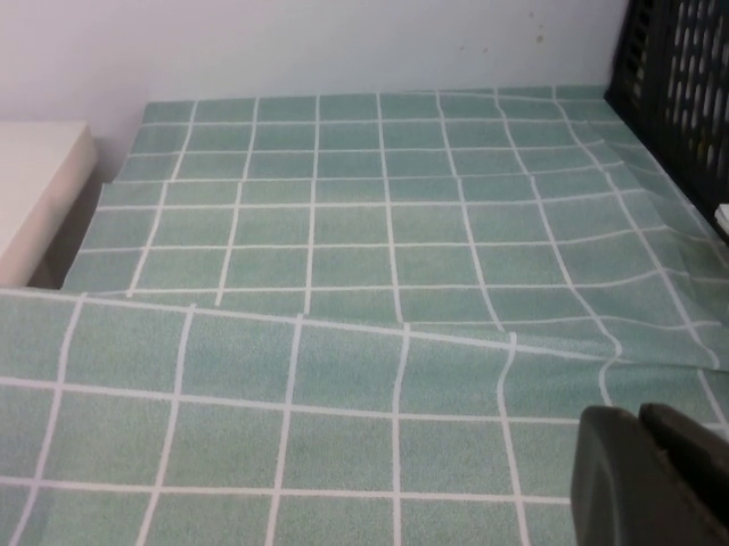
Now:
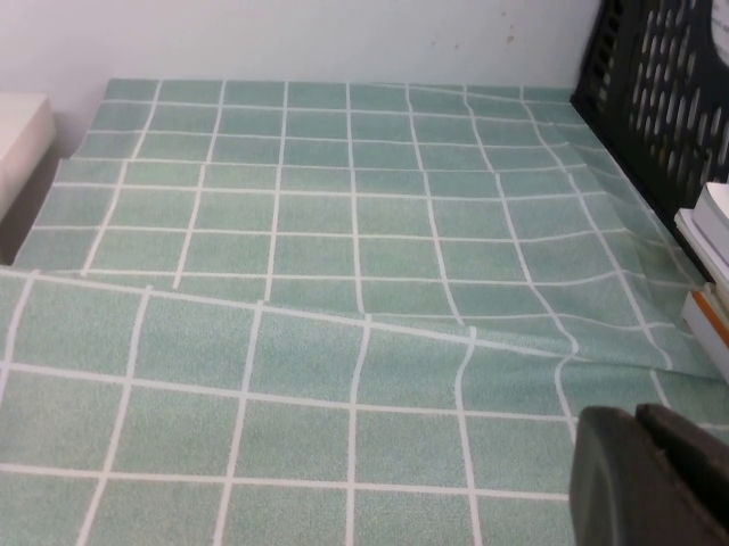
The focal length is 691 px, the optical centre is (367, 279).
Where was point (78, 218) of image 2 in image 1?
[122, 240]
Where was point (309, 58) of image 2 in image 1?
[339, 71]
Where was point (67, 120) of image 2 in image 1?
[108, 145]
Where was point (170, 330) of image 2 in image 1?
[214, 346]
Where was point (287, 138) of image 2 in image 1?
[320, 151]
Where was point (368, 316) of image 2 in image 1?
[407, 325]
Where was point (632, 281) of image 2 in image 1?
[675, 279]
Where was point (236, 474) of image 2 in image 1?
[283, 486]
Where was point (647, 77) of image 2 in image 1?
[681, 70]
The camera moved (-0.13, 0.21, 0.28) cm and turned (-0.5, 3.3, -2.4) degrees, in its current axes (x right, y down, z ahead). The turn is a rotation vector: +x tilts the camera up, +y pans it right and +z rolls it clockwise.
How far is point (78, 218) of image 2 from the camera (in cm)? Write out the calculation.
Match in image 1: (122, 240)
Lens distortion: small
With the camera's turn undone = (122, 240) rotated by (0.5, -3.3, 2.4) degrees = (78, 222)
Parallax in y = 222 - 218 = 4 px, too small to triangulate
Depth ~ 40.8 cm
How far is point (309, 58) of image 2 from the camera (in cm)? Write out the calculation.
Match in image 1: (339, 71)
Lens distortion: small
With the camera's turn undone = (339, 71) rotated by (0.5, -3.3, 2.4) degrees = (308, 62)
Parallax in y = 62 - 58 = 4 px, too small to triangulate
Depth ~ 54.6 cm
